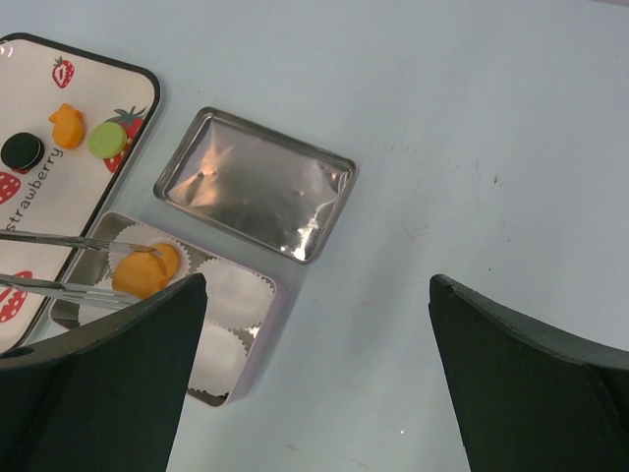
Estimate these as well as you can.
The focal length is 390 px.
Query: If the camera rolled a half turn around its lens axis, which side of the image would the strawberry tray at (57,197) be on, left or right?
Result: right
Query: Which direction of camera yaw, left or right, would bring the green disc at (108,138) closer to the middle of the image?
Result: left
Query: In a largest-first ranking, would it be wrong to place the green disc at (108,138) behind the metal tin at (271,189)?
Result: no
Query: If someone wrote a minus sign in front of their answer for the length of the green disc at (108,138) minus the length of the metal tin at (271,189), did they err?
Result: no
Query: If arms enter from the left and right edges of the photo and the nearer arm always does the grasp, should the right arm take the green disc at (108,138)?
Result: no
